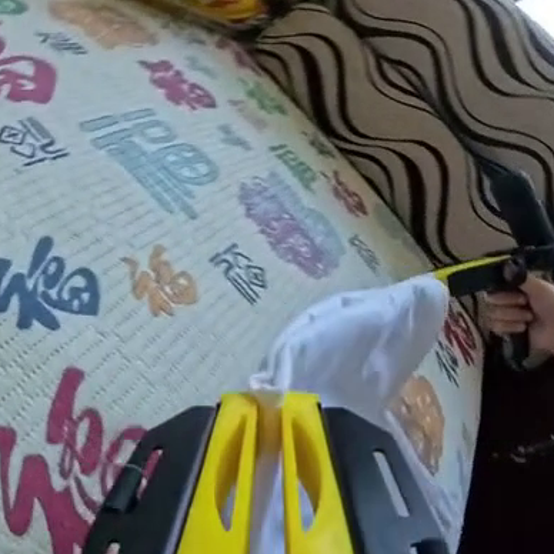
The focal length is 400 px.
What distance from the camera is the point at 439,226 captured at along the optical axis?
854 millimetres

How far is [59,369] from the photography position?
0.758 ft

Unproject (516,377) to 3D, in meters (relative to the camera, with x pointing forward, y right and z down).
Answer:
(0.861, 0.588, 0.214)

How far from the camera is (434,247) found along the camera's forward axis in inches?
34.19

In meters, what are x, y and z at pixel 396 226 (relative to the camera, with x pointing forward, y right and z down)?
(0.856, 0.254, -0.115)

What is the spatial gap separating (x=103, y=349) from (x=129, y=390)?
3.5cm

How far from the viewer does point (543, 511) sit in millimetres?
592

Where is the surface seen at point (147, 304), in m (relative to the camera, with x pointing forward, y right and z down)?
(0.307, -0.101, 0.019)

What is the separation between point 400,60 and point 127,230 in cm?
75.8

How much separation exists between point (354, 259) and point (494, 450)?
494mm

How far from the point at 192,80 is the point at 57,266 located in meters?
0.457

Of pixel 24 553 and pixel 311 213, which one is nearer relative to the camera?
pixel 24 553

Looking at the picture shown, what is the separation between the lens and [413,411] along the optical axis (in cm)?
48.4

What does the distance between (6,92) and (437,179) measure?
0.780 meters

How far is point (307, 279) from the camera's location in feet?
1.587

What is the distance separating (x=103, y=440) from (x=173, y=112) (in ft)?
1.429

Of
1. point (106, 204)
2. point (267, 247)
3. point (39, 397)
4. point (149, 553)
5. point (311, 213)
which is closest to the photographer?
point (149, 553)

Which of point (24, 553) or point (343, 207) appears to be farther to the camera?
point (343, 207)

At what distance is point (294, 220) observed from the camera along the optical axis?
546 millimetres

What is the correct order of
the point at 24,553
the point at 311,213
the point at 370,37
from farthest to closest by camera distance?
the point at 370,37 > the point at 311,213 > the point at 24,553

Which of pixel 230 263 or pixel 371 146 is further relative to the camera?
pixel 371 146

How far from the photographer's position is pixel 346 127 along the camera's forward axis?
856 millimetres

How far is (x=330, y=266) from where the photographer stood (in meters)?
0.545
